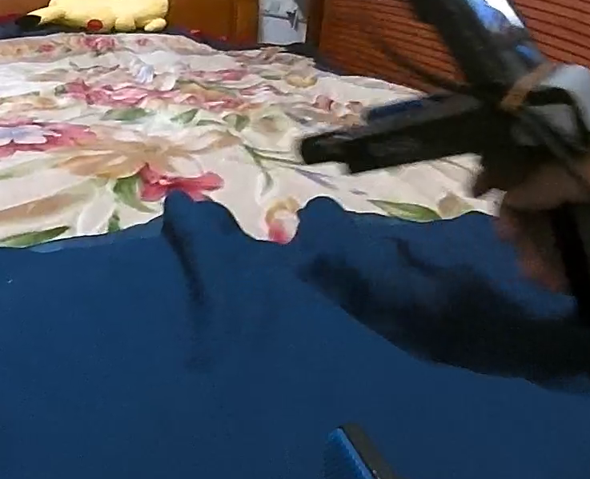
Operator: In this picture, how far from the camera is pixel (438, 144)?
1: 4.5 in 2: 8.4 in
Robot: 2
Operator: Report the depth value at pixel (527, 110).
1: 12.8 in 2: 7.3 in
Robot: 2
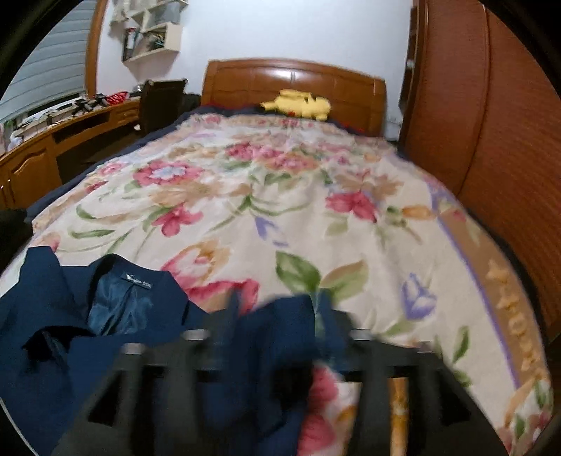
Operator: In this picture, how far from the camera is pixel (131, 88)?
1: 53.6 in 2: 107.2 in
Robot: 1
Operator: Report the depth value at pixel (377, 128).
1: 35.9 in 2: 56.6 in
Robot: 2
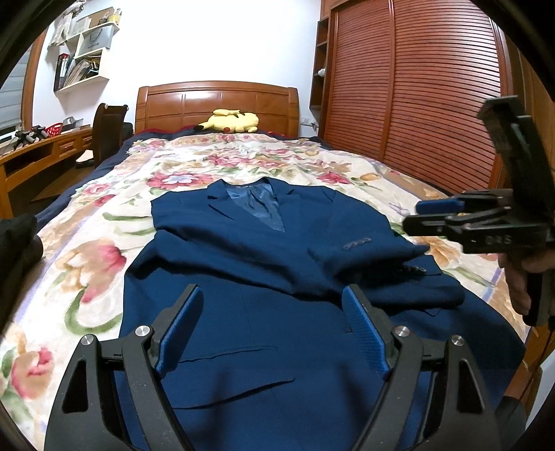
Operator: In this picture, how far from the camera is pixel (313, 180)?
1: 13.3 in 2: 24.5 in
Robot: 2
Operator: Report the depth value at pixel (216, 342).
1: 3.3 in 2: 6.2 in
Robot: 2
